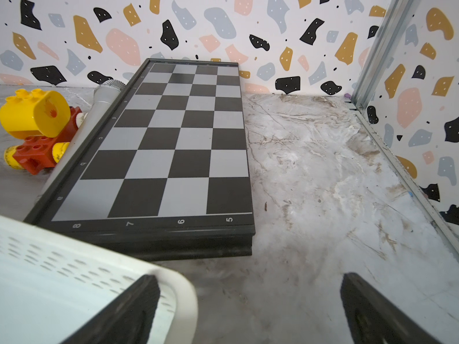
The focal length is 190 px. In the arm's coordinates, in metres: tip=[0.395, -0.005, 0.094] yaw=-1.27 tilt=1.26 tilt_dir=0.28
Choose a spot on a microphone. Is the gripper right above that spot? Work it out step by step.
Microphone: at (96, 105)
Where the gripper would land: (244, 321)
Gap right in the picture ~ -0.213 m
Gap up in the picture ~ 0.216 m
Picture right, in the arm's axes = (cos(yaw), sin(yaw)) = (cos(-1.27), sin(-1.27)) = (0.296, -0.955)
Picture up, in the arm's axes = (-sin(yaw), cos(yaw)) = (0.955, 0.296)
Move = gap right * picture right + gap up * picture up = -0.213 * (0.296, -0.955) + 0.216 * (0.955, 0.296) = (0.143, 0.267) m
Target = tip + move = (0.395, -0.005) + (0.143, 0.267) = (0.538, 0.262) m
Length of the move = sqrt(0.143**2 + 0.267**2) = 0.303 m
Lined up (within 0.02 m)? 0.303 >= 0.02, so no
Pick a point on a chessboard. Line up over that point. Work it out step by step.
Chessboard: at (172, 141)
Where the gripper would land: (244, 321)
Gap right in the picture ~ -0.090 m
Gap up in the picture ~ 0.151 m
Picture right, in the arm's axes = (cos(yaw), sin(yaw)) = (cos(-1.27), sin(-1.27)) = (0.296, -0.955)
Picture up, in the arm's axes = (-sin(yaw), cos(yaw)) = (0.955, 0.296)
Move = gap right * picture right + gap up * picture up = -0.090 * (0.296, -0.955) + 0.151 * (0.955, 0.296) = (0.118, 0.131) m
Target = tip + move = (0.395, -0.005) + (0.118, 0.131) = (0.513, 0.126) m
Length of the move = sqrt(0.118**2 + 0.131**2) = 0.176 m
Lined up to begin with (within 0.02 m)? 0.176 >= 0.02, so no
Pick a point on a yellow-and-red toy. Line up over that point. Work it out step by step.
Yellow-and-red toy: at (37, 126)
Where the gripper would land: (244, 321)
Gap right in the picture ~ -0.234 m
Gap up in the picture ~ 0.149 m
Picture right, in the arm's axes = (cos(yaw), sin(yaw)) = (cos(-1.27), sin(-1.27)) = (0.296, -0.955)
Picture up, in the arm's axes = (-sin(yaw), cos(yaw)) = (0.955, 0.296)
Move = gap right * picture right + gap up * picture up = -0.234 * (0.296, -0.955) + 0.149 * (0.955, 0.296) = (0.073, 0.268) m
Target = tip + move = (0.395, -0.005) + (0.073, 0.268) = (0.468, 0.263) m
Length of the move = sqrt(0.073**2 + 0.268**2) = 0.278 m
Lined up to begin with (within 0.02 m)? 0.278 >= 0.02, so no
